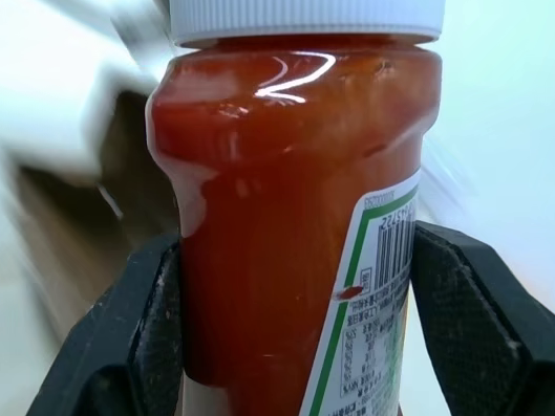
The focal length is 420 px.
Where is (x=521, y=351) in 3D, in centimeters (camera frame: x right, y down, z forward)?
(3.5, 2.1, 6.2)

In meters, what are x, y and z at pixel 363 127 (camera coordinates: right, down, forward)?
(0.014, -0.013, 0.066)

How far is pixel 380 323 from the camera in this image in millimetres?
82

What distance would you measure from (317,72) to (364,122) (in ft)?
0.04

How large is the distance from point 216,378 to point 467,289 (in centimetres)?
5.0

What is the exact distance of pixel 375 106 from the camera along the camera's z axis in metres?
0.07

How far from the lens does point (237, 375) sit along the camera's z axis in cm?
7.9

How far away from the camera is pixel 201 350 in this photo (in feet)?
0.27

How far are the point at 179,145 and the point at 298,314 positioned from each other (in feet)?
0.12

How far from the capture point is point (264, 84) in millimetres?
63

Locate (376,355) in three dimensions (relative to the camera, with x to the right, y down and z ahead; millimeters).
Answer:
(19, 29, 83)

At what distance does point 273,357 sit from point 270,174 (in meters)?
0.04

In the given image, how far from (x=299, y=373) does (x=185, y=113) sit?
0.168 ft

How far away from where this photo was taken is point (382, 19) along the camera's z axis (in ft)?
0.21

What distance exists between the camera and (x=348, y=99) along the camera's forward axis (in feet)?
0.21

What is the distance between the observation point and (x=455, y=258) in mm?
78

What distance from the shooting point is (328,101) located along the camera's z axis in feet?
0.21
